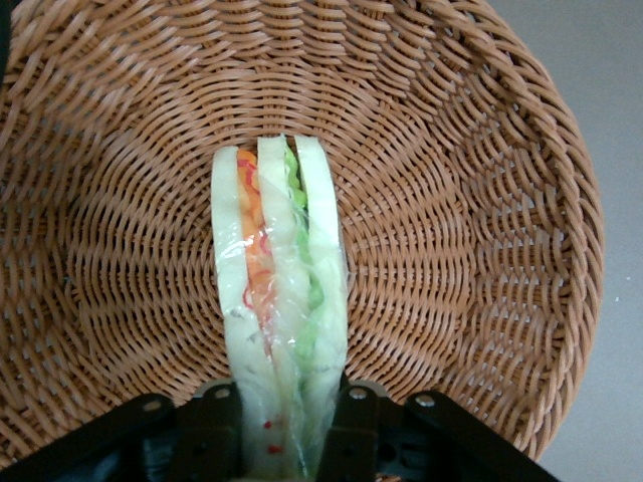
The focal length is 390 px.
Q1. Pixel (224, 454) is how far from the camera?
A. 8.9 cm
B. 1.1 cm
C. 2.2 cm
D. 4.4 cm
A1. A.

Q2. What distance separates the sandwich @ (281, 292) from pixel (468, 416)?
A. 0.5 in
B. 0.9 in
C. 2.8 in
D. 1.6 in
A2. C.

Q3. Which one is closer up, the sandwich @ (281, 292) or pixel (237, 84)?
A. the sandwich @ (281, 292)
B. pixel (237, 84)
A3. A.

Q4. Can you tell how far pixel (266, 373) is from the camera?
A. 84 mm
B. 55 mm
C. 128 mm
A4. C.

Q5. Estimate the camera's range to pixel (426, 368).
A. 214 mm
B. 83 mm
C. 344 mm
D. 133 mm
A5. A.

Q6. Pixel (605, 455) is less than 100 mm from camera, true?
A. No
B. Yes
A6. A.

